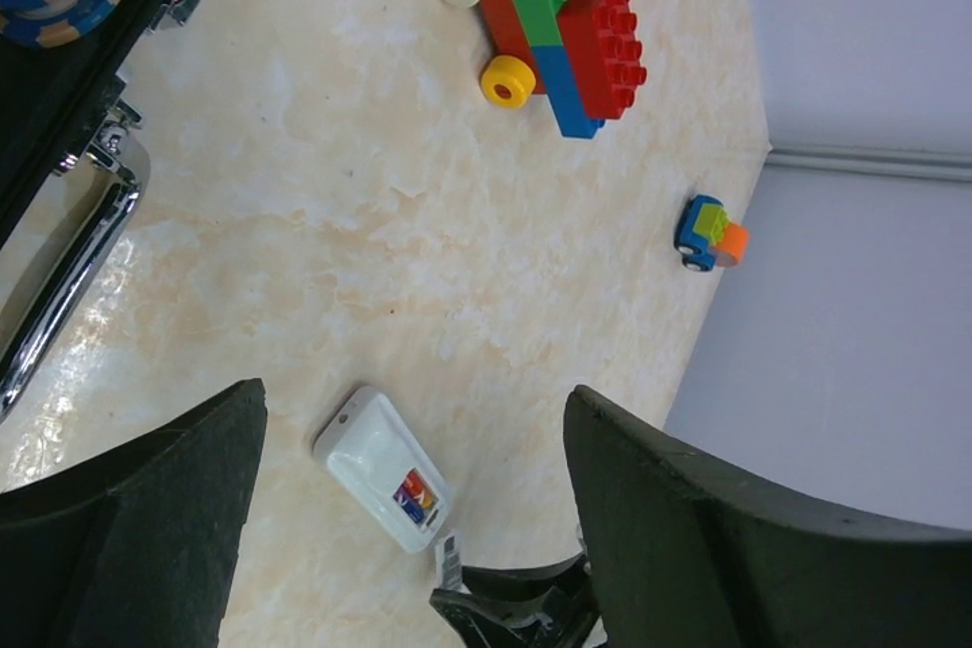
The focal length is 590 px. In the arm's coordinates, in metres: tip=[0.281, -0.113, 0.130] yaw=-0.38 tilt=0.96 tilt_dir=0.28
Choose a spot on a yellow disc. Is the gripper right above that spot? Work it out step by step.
Yellow disc: pixel (508, 81)
Going straight down, the gripper lands at: (178, 305)
Error right in the image ≈ 0.179 m
Error up in the image ≈ 0.086 m
Image right, in the arm's axes = (cos(yaw), sin(yaw)) = (cos(-0.38), sin(-0.38)) = (0.929, -0.371)
Image up, in the arm's axes = (-sin(yaw), cos(yaw)) = (0.371, 0.929)
Move = error right × image right + error up × image up = 0.179 × (0.929, -0.371) + 0.086 × (0.371, 0.929) = (0.198, 0.013) m
Goal = tip + move = (0.281, -0.113) + (0.198, 0.013) = (0.479, -0.100) m
Distance to move = √(0.198² + 0.013²) = 0.198 m
Lined up (within 0.02 m)? 0.198 ≥ 0.02, so no
